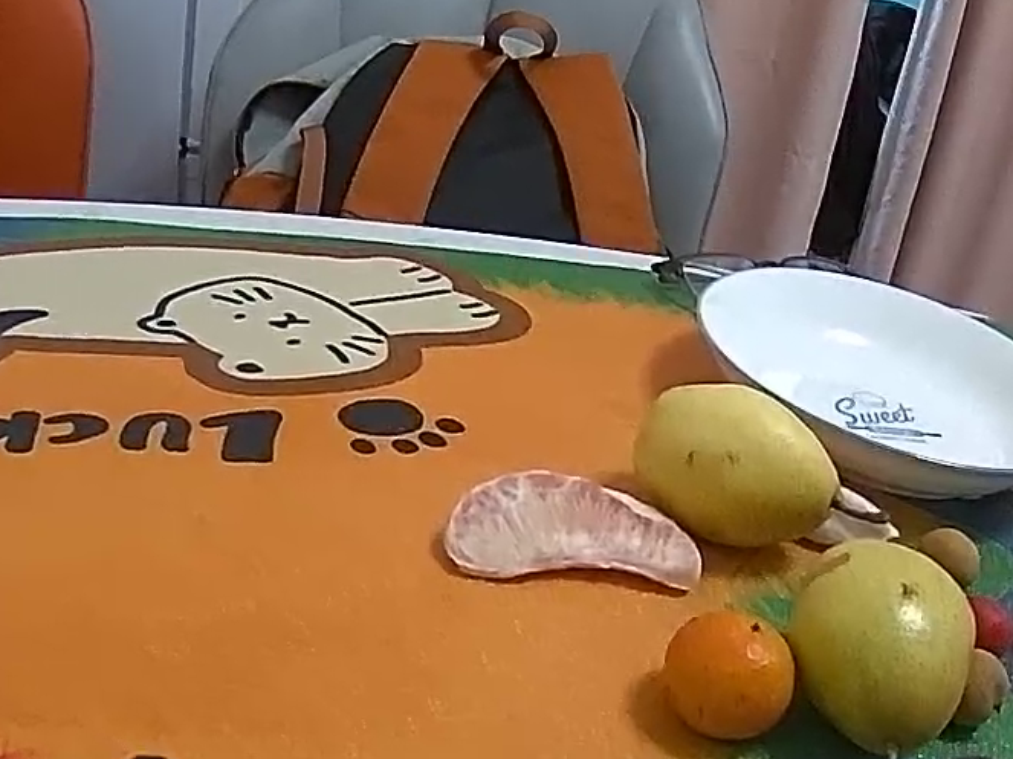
Q: How wide is the small orange at pixel (724, 674) from the gripper's point of view, in cm?
A: 4.2 centimeters
Q: How wide is the yellow fruit at pixel (732, 466) from the gripper's point of view, in cm?
A: 7.8 centimeters
Q: How far away does the backpack at pixel (453, 136) sit from the point where this was shot, in cm?
A: 90.4 centimeters
Q: Straight-line distance, the small orange at pixel (724, 674) to the white plate at pixel (928, 405), in cm?
A: 29.9 centimeters
